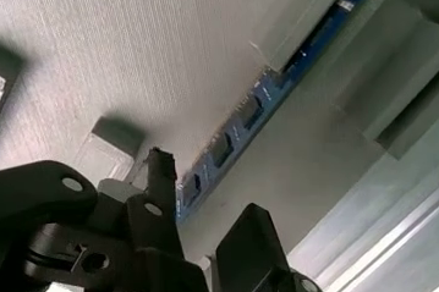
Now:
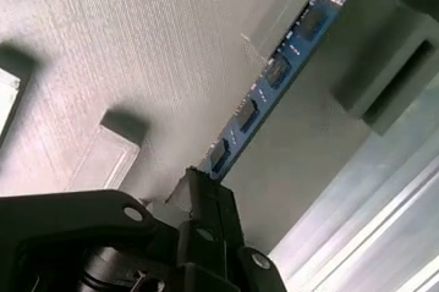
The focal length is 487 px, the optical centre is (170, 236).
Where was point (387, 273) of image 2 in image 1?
out of view
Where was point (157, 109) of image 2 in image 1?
[153, 117]
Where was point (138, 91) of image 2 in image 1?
[135, 97]
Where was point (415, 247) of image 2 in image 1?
[421, 273]
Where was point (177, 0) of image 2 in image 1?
[182, 1]
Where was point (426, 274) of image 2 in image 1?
out of view
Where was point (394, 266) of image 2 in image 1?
out of view
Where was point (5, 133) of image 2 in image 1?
out of view
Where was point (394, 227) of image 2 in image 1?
[401, 252]
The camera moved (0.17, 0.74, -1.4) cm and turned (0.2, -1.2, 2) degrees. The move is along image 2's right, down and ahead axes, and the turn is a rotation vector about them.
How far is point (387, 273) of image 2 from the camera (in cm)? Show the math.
Match in image 1: out of view, so can't triangulate
Depth by eye ≈ 22.2 cm
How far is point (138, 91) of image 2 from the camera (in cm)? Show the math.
Match in image 1: (135, 97)
Lens distortion: small
With the camera's turn undone = (135, 97) rotated by (-0.2, 1.2, -2) degrees = (140, 100)
Parallax in y = 100 - 91 = 9 px, too small to triangulate
Depth by eye ≈ 17.7 cm
